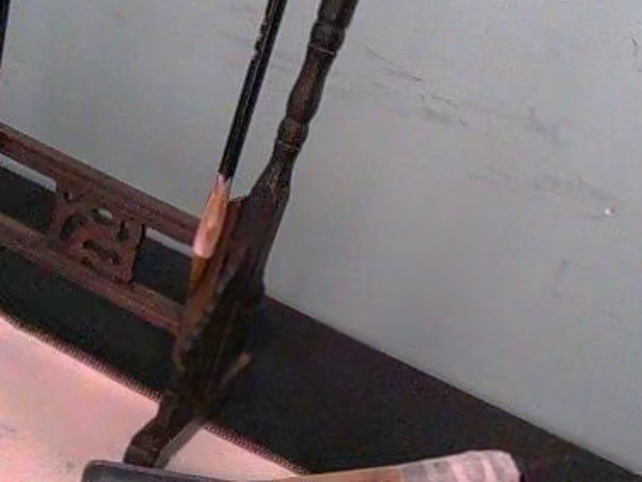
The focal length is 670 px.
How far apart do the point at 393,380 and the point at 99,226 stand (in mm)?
214

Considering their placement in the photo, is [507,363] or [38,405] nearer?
[38,405]

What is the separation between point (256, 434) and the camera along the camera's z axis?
14.02 inches

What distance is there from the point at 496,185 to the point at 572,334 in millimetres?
111

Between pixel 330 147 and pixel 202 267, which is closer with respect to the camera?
pixel 202 267

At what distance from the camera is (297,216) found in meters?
0.471

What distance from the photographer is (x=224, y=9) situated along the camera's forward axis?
44.9cm

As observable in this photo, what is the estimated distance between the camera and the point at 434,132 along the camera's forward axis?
422 mm

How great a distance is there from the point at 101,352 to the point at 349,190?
18.6cm

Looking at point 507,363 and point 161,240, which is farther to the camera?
point 161,240

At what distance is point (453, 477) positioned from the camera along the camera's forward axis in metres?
0.184

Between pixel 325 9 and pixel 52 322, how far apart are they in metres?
0.230

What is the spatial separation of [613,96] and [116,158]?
34.2 cm

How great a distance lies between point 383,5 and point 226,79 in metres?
0.117

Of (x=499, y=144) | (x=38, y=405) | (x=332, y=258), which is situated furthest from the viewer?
(x=332, y=258)

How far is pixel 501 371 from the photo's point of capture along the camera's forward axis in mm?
450

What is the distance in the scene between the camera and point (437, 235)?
44.0 centimetres

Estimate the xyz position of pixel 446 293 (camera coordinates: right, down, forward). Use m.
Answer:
(0.085, 0.035, 0.449)

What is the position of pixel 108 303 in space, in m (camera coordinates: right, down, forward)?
(-0.124, 0.037, 0.404)

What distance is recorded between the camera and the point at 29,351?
352 millimetres

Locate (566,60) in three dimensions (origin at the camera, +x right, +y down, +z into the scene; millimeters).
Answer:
(141, -104, 385)

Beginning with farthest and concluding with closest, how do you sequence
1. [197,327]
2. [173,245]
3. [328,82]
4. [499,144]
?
1. [173,245]
2. [328,82]
3. [499,144]
4. [197,327]

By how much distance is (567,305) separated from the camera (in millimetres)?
422
